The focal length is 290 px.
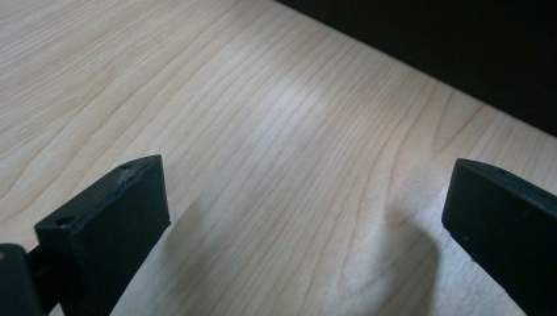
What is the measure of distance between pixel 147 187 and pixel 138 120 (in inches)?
2.20

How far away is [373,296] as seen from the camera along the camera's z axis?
9.0 centimetres

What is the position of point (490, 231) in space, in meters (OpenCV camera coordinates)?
(0.054, 0.018, 0.072)

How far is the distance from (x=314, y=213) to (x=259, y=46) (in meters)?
0.09

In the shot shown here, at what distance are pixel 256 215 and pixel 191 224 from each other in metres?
0.02

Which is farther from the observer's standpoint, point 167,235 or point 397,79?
point 397,79

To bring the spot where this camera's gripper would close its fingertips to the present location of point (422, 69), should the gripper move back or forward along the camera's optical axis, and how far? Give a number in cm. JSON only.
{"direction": "forward", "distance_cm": 2.0}

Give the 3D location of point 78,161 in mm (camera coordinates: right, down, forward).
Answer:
(-79, 1, 112)

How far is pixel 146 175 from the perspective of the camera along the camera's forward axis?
0.08 meters

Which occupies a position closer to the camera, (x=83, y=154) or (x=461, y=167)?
(x=461, y=167)

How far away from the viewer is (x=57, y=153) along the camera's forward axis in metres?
0.11

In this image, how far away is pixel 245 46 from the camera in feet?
0.47

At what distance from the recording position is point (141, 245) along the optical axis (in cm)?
7.4

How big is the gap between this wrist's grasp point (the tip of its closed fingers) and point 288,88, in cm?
4.2

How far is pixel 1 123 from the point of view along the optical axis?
0.12 metres

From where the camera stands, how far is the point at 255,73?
134 millimetres

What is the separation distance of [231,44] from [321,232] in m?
0.10

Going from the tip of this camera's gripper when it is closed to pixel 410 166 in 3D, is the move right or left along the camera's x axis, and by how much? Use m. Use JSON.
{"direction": "right", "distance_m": 0.042}

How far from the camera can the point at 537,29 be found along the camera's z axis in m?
0.10

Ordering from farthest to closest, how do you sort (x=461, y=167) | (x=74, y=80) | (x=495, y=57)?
1. (x=74, y=80)
2. (x=495, y=57)
3. (x=461, y=167)

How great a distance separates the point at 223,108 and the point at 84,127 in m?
0.06

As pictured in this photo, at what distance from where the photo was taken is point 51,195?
105 mm

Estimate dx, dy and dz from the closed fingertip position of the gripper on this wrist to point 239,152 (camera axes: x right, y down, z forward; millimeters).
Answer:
(-25, -10, 1)

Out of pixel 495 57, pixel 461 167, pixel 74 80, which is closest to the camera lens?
pixel 461 167

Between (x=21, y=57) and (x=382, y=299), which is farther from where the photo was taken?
(x=21, y=57)

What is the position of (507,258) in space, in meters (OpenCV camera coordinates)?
(0.055, 0.024, 0.068)

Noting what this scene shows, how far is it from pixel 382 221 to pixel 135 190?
0.08m
